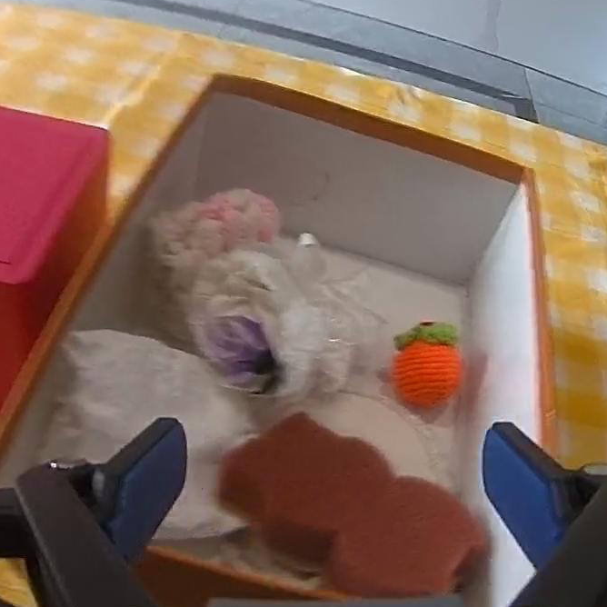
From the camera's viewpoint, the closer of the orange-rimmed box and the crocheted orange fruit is the crocheted orange fruit.
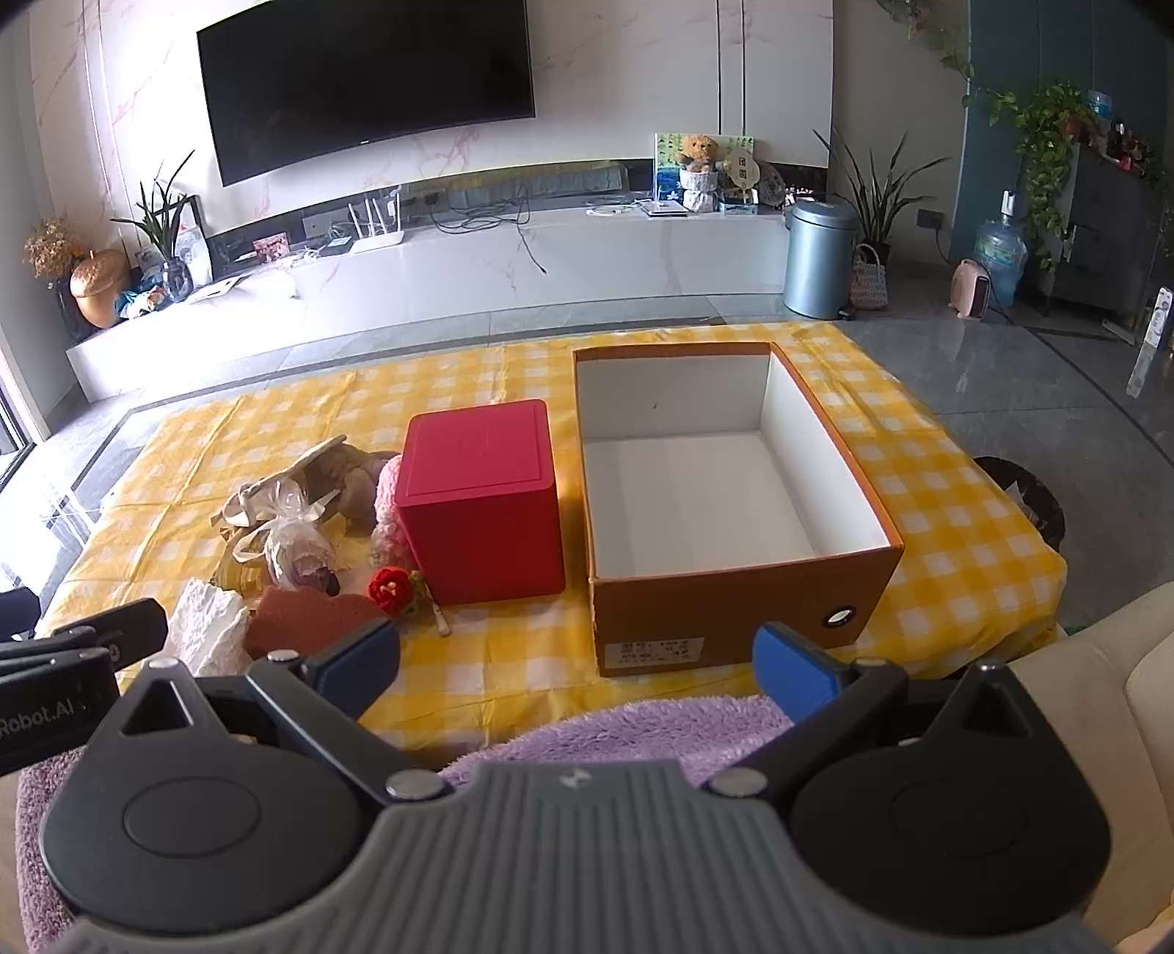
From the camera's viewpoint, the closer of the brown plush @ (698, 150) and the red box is the red box.
